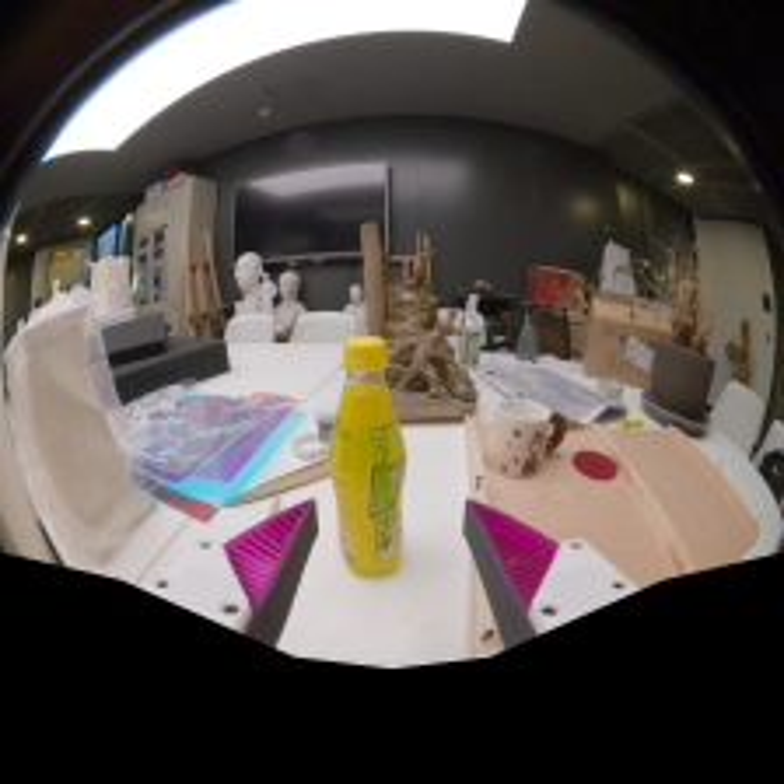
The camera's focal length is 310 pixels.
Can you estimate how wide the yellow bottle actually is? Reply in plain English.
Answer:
0.055 meters or so.
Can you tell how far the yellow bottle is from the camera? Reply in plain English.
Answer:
Roughly 0.214 meters from the viewpoint.
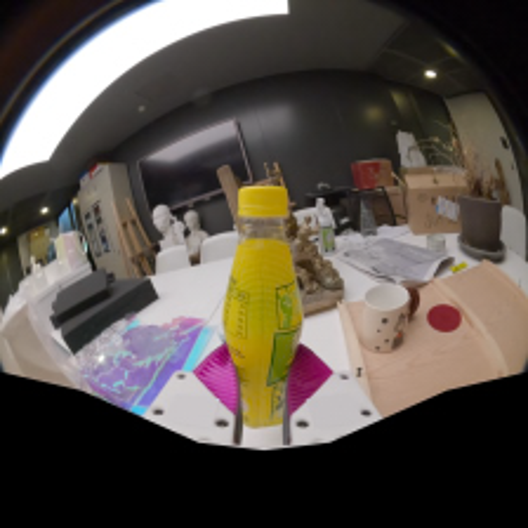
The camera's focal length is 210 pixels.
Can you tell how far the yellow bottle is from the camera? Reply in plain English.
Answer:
Roughly 0.100 meters from the viewpoint.
